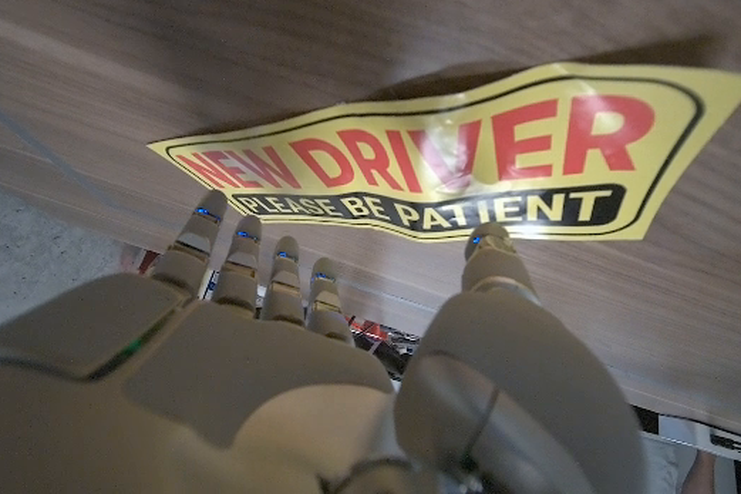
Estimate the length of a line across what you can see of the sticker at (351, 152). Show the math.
Real size ≈ 26.4 cm
Edge pixels: (160, 154), (699, 150)
Size in the image = sqrt((699 - 160)^2 + (154 - 150)^2) = 539 px
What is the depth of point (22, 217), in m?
0.520
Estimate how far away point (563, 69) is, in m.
0.089
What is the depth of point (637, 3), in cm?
7.1
